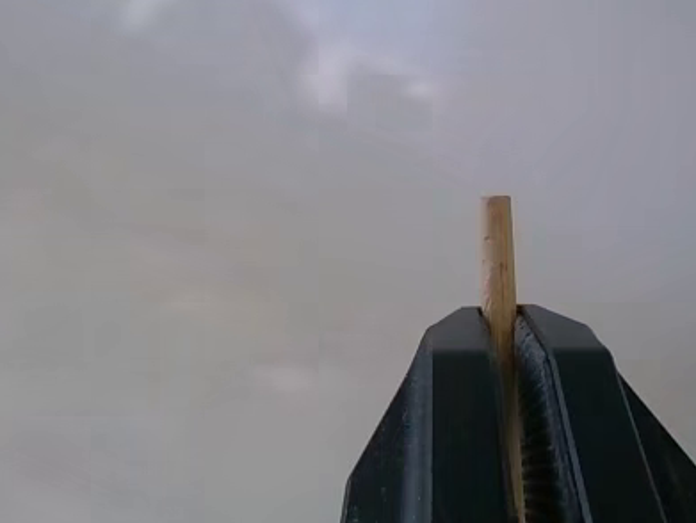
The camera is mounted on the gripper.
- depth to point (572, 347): 3.0 inches
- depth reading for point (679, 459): 2.6 inches
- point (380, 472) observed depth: 2.7 inches
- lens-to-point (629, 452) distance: 2.5 inches
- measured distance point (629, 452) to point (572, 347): 0.6 inches
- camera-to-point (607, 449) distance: 2.6 inches
